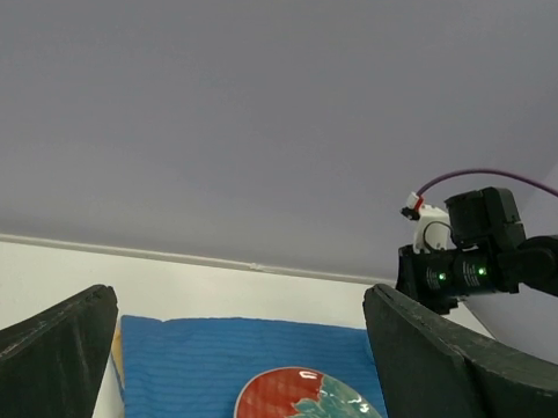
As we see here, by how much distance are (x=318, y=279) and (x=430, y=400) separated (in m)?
0.807

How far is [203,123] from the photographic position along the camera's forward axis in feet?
2.291

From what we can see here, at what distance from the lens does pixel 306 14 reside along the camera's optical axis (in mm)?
657

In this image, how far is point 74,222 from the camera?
2.373ft

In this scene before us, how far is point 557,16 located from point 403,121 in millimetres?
287

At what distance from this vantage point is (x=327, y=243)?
0.897 meters

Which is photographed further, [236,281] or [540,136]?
[540,136]

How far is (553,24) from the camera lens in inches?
30.64

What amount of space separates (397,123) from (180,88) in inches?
14.62

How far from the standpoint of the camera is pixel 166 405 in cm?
50.6

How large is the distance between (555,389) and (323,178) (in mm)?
757

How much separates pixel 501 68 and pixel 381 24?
0.812 ft

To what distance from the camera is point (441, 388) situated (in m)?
0.090

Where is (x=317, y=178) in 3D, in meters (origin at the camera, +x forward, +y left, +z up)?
(0.810, -0.068, 0.052)

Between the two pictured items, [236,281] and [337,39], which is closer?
[337,39]

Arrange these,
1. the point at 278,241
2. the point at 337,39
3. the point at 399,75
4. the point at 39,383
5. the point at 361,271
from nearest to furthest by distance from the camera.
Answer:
1. the point at 39,383
2. the point at 337,39
3. the point at 399,75
4. the point at 278,241
5. the point at 361,271

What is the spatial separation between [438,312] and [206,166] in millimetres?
411

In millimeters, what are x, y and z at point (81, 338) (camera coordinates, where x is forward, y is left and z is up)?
(117, 53, -35)

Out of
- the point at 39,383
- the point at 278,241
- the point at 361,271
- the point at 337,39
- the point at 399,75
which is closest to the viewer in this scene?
the point at 39,383

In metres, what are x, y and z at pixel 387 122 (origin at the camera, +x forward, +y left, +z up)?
(0.789, -0.183, 0.146)

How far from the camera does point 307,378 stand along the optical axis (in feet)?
2.017

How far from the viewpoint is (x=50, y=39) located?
0.582 meters

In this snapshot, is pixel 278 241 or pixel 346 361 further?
pixel 278 241
